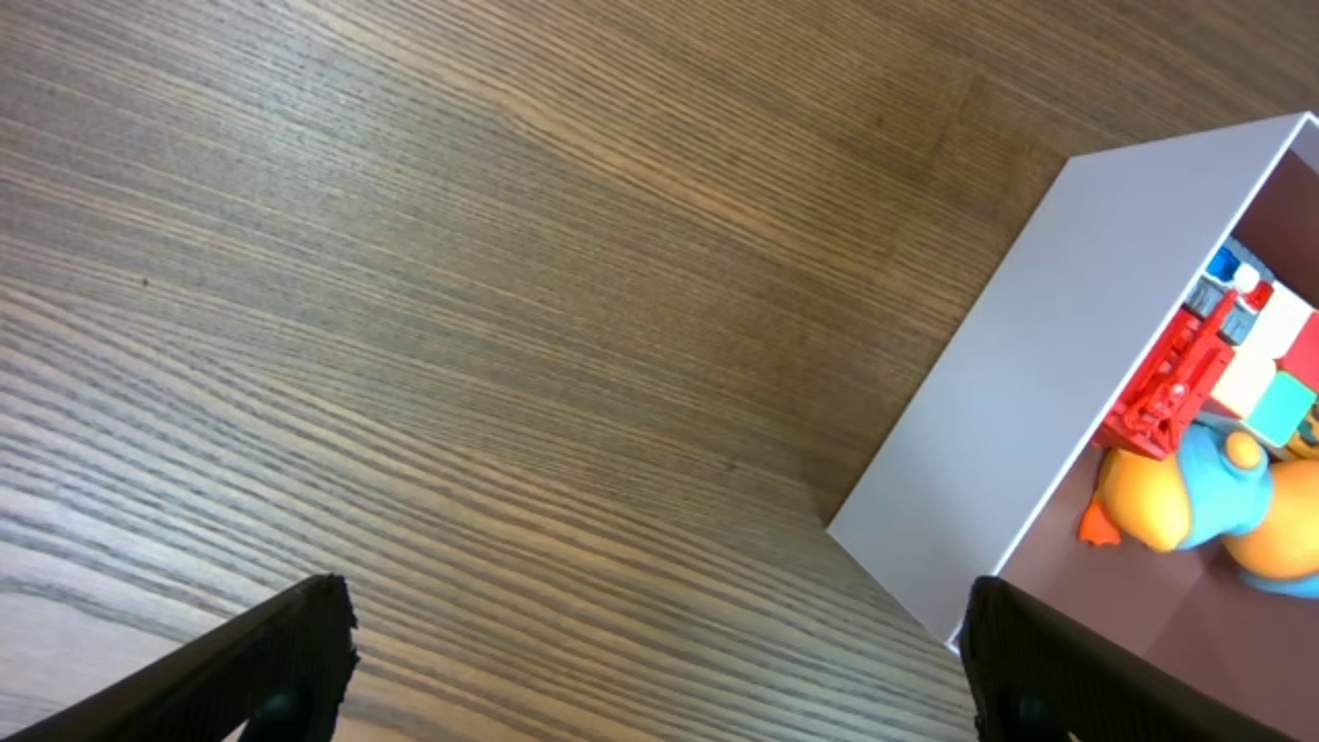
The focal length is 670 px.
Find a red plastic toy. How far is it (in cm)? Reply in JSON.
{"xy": [1175, 380], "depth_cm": 22.5}
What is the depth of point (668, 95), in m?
0.25
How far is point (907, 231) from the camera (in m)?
0.28
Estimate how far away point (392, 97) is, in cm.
23.7
